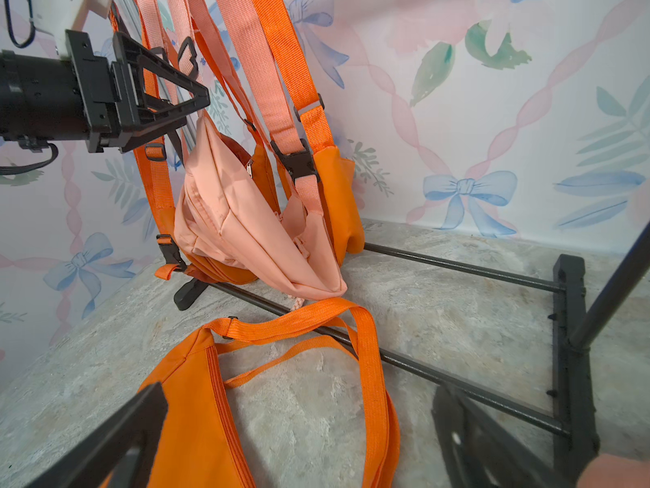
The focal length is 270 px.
Question: Pick the nearer of pixel (523,121) and pixel (171,378).
Answer: pixel (171,378)

Question: Estimate the true distance between pixel (378,394) and pixel (171,378). Report lengths in centimetres.
Answer: 26.1

Question: What's the distance to pixel (509,429) from the camera position, in centimetres?
Answer: 30.6

Question: Does the gap between the lens and pixel (485,469) exceed 11 cm?
Answer: No.

Question: Check if pixel (378,394) is closer to camera than pixel (188,278).
Answer: Yes.

